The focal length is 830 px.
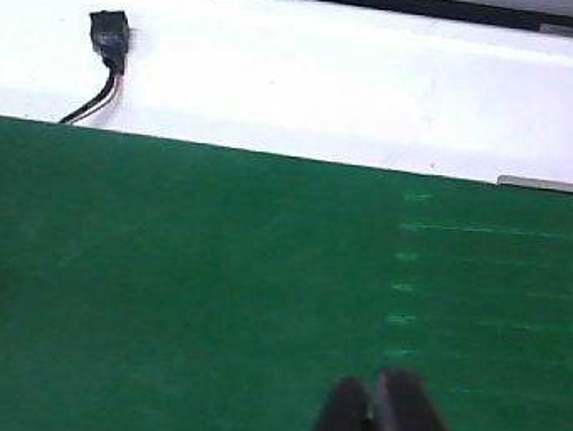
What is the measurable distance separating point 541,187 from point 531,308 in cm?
6.0

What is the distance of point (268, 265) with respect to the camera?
34.5cm

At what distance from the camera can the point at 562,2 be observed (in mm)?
497

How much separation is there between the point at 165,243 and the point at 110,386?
0.06 m

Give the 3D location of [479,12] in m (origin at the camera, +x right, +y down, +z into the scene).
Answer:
(0.127, -0.133, 0.535)

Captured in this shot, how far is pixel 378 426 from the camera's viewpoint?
95 millimetres

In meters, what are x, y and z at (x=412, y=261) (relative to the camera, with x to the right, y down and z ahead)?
(0.053, 0.019, 0.344)

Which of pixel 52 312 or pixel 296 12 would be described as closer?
pixel 52 312

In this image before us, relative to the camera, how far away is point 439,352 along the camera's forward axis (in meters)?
0.32

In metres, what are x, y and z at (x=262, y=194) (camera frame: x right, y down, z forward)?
(-0.010, -0.009, 0.364)

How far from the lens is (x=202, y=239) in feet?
1.16

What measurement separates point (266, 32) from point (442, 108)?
0.12 meters

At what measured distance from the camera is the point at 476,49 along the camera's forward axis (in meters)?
0.50

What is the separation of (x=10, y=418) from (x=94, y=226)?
3.30 inches

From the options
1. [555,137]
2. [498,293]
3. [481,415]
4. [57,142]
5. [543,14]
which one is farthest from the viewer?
[543,14]

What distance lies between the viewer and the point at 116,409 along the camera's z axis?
31.4cm

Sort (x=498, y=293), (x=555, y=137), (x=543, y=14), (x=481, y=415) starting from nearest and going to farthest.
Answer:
(x=481, y=415) < (x=498, y=293) < (x=555, y=137) < (x=543, y=14)

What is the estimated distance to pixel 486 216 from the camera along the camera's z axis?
354 millimetres

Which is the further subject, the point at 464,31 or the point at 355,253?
the point at 464,31

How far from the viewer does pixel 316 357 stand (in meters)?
0.32

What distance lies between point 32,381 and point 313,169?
0.467ft

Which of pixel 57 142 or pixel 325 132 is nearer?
pixel 57 142
